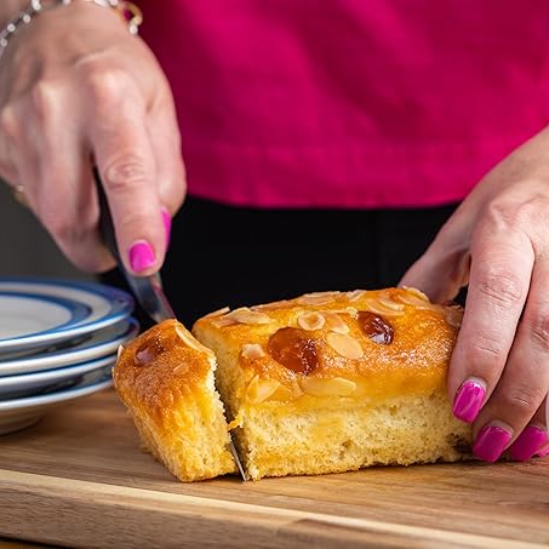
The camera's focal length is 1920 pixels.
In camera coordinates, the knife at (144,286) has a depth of 33.9 inches.
